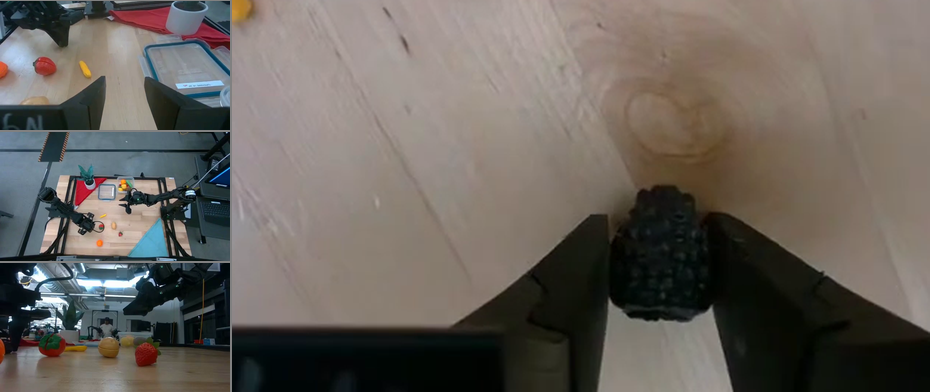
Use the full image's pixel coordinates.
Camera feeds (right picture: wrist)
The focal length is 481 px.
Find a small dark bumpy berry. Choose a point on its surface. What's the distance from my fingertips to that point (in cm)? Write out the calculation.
Where the fingertips would meet: pixel (662, 238), depth ≈ 11.0 cm
Small dark bumpy berry: pixel (659, 252), depth ≈ 9.0 cm
Ahead = object depth - fingertip depth = 9.0 - 11.0 = -2.0 cm
Right of the fingertips ≈ -0.2 cm
Down from the fingertips ≈ -0.1 cm
Straight-line distance = √(ahead² + right² + down²) = √((-2.0)² + (-0.2)² + (-0.1)²) = 2.0 cm
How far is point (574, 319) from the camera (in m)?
0.06
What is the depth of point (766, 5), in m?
0.09
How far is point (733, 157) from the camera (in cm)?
9.3
